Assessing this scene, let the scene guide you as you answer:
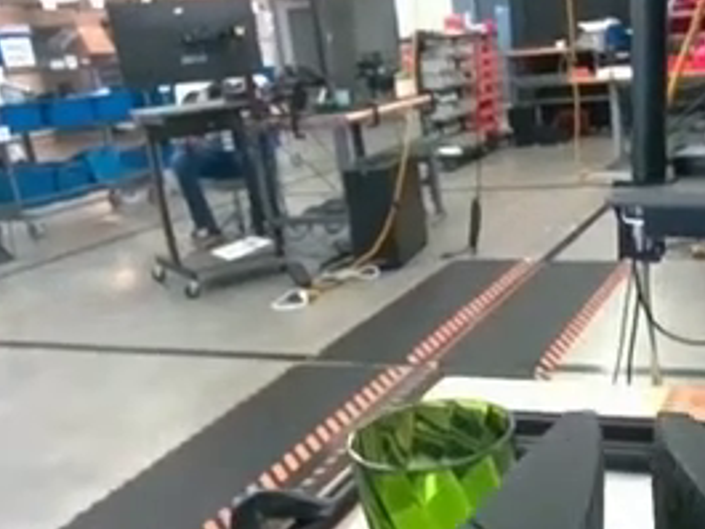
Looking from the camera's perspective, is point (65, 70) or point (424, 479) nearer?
point (424, 479)

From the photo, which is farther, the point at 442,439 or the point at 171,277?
the point at 171,277

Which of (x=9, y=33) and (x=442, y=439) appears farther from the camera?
(x=9, y=33)

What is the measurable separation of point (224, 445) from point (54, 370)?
134.6 centimetres

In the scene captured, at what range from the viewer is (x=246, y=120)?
15.987 ft

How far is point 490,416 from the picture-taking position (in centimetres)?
51.7

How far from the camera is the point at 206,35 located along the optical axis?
472.5cm

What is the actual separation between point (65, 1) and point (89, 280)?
1.840 meters

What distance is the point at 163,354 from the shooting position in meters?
4.002

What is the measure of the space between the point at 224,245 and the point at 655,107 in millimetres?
4294

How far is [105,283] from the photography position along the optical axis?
17.668ft

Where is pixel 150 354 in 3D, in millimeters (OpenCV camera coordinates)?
(-849, 400, 4030)

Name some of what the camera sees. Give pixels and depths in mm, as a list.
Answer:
- cup [429,463]: 470 mm

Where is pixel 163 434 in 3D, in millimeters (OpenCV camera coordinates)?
(-627, 591, 3163)

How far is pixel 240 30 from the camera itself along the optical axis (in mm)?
4784

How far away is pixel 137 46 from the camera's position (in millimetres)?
4608

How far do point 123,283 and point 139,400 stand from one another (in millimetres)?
1912

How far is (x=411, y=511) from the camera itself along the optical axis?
0.472 meters
